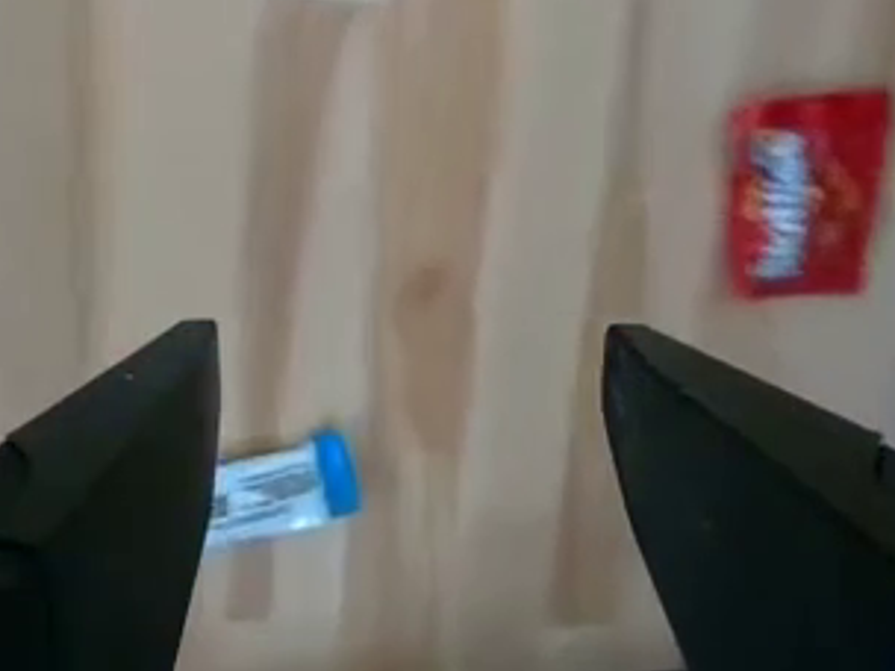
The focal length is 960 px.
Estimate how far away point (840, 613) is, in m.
0.066
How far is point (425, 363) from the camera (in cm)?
35.7
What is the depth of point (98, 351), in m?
0.330
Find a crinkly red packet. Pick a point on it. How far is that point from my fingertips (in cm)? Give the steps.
Where the fingertips would meet: at (417, 365), depth ≈ 11.0 cm
Crinkly red packet: at (808, 142), depth ≈ 35.6 cm
Forward = object depth − fingertip depth = 35.6 − 11.0 = 24.6 cm
Right of the fingertips ≈ 16.9 cm
Down from the fingertips ≈ -4.0 cm
Distance = √(forward² + right² + down²) = √(24.6² + 16.9² + (-4.0)²) = 30.1 cm
